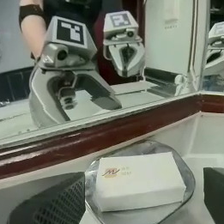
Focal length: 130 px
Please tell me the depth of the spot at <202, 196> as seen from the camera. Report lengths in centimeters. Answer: Close to 15.1cm.
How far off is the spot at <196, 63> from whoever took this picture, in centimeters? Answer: Approximately 16.7cm.
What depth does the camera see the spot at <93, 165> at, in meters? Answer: Roughly 0.139m.
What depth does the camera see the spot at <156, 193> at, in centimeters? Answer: Around 8.5cm.
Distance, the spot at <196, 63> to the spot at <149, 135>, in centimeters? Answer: 13.8cm
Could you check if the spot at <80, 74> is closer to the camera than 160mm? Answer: No.
